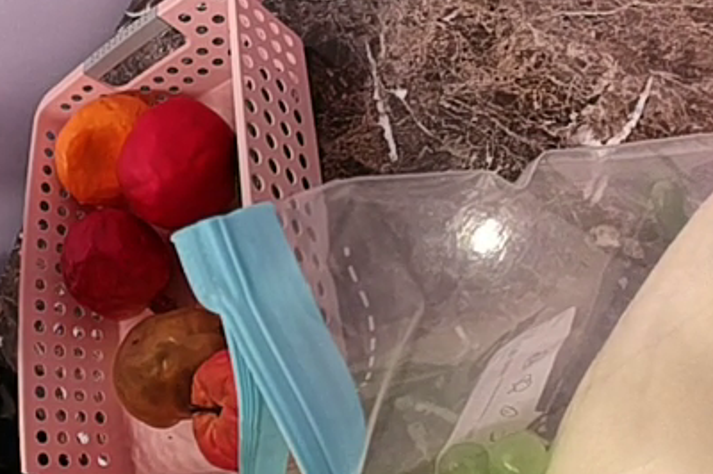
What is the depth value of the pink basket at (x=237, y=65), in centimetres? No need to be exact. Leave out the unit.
30

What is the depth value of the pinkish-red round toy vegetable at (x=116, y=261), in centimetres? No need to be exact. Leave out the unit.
36

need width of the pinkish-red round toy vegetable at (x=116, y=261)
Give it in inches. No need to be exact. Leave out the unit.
3

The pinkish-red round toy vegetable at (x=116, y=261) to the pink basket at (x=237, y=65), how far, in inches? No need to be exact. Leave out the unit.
6

